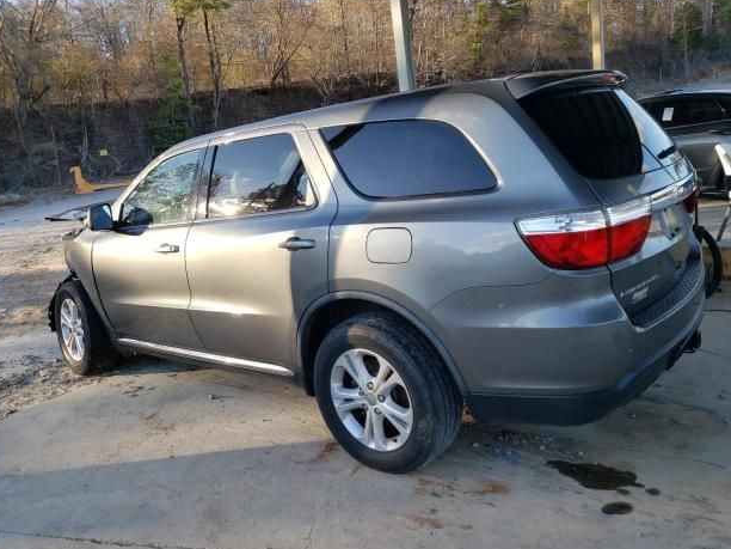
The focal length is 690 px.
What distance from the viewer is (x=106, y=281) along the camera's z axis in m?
4.73

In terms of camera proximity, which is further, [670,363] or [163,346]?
[163,346]

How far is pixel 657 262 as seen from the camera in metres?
3.05

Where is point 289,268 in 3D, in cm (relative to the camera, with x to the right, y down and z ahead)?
(-39, -3, 350)

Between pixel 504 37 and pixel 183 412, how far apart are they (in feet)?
129

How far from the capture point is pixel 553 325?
2.73m

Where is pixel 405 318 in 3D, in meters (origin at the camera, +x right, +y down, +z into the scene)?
(0.18, 0.20, 3.14)

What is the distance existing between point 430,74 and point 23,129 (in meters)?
17.8

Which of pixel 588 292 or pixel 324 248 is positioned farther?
pixel 324 248

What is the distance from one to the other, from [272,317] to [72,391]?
2.11m

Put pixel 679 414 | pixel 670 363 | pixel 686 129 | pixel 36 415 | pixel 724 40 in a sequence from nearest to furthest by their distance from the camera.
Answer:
pixel 670 363
pixel 679 414
pixel 36 415
pixel 686 129
pixel 724 40

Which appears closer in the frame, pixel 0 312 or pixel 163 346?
pixel 163 346

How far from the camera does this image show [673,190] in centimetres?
324

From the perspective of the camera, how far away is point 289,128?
145 inches

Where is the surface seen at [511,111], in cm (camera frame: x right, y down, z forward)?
(62, -69, 293)

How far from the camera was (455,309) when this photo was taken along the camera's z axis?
2931 millimetres

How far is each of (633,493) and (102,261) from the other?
3580 millimetres

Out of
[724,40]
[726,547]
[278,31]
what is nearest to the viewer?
[726,547]

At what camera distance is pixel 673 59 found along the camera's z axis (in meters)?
53.3

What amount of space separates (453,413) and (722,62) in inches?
2533

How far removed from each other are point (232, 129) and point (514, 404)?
2.30 metres

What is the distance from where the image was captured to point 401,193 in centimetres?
317

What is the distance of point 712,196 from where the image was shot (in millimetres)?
9633
